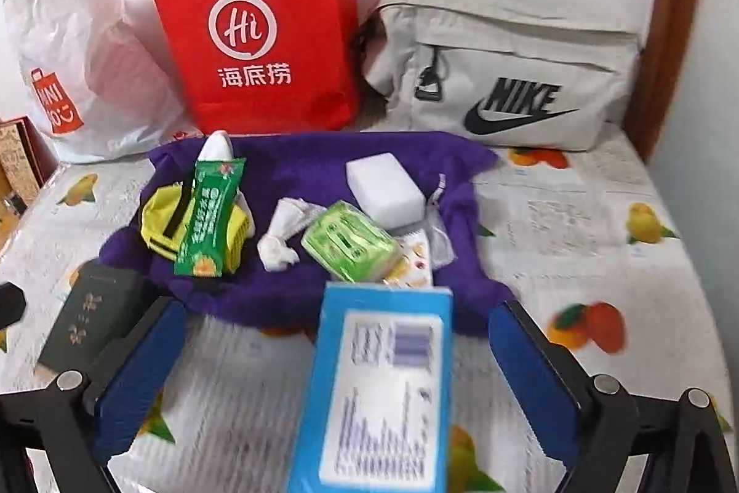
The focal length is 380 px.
The white sponge block at <379, 183> is smaller than the grey Nike bag at <492, 69> in real life: true or false?
True

Lit by the same flash from equal distance, which of the grey Nike bag at <492, 69> or the white sponge block at <379, 183> would block less of the light?
The white sponge block

